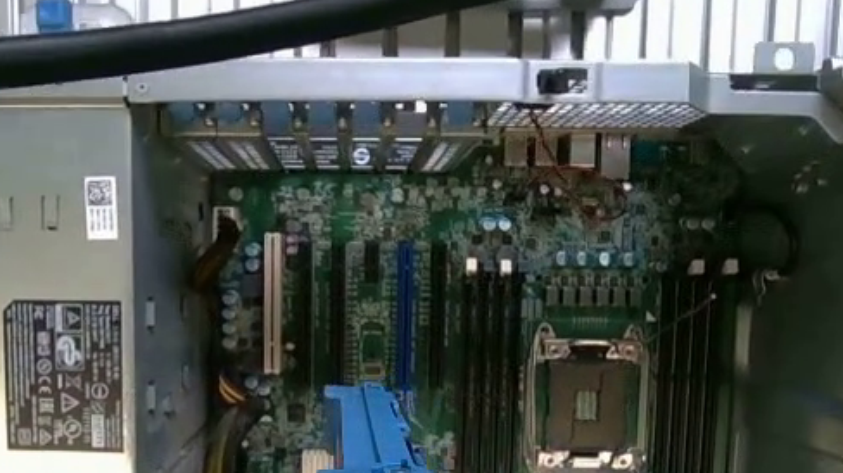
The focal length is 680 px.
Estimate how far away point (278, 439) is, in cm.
43.8
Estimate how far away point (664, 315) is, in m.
0.423
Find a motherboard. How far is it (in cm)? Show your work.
Position in the image: (534, 296)
Endpoints: (216, 348), (718, 372)
Apparent size = sqrt((718 - 216)^2 + (372 - 348)^2) = 503 px
Actual size: about 31.6 cm
Distance = focal length * actual size / apparent size = 680 * 31.6 / 503 = 42.7 cm
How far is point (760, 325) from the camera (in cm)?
40.4
